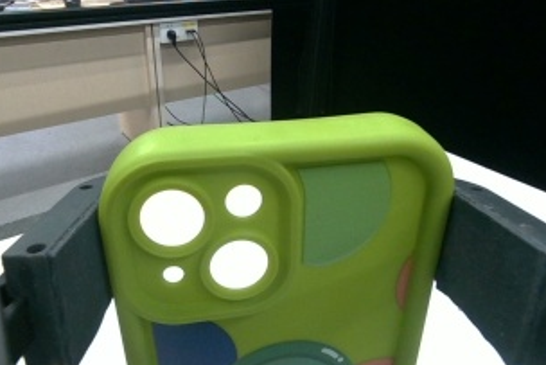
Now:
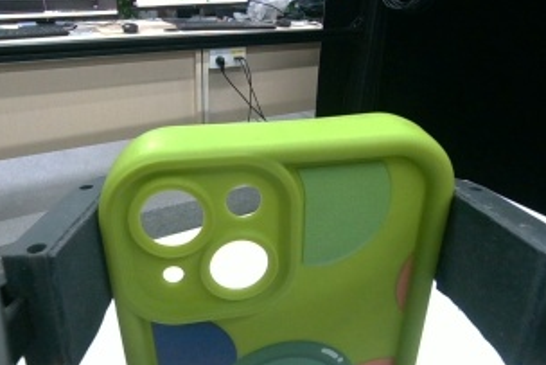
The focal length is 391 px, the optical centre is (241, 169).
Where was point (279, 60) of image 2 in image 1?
[233, 32]
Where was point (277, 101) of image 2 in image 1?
[232, 75]
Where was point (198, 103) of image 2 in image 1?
[151, 80]
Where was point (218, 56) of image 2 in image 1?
[169, 30]
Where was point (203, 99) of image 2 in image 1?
[157, 76]
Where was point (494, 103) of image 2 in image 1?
[442, 65]
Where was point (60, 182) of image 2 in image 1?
[11, 170]
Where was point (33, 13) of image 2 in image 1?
out of view
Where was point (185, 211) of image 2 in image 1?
hidden
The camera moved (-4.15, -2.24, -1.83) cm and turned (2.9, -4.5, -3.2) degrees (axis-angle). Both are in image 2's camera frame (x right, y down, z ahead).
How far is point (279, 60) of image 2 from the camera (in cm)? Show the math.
Same point in image 1: (233, 32)
Lens distortion: small
Without the rotation = (233, 32) rotated by (-2.9, 4.5, 3.2) degrees = (271, 54)
Parallax in x = 271 - 279 = -8 px, too small to triangulate
Estimated depth ≈ 180.4 cm
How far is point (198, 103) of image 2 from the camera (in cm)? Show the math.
Same point in image 1: (151, 80)
Lens distortion: small
Without the rotation = (151, 80) rotated by (-2.9, 4.5, 3.2) degrees = (188, 98)
Parallax in x = 188 - 198 = -10 px
Pixels from centre = 188 - 241 = -53 px
Depth = (focal length × move right - pixels from centre × move ahead) / parallax = (391 × (-4.15) - (-53) × (-1.83)) / (-10) = (-1622.65 - 96.99) / (-10) = -1719.64 / (-10) = 172.0 cm
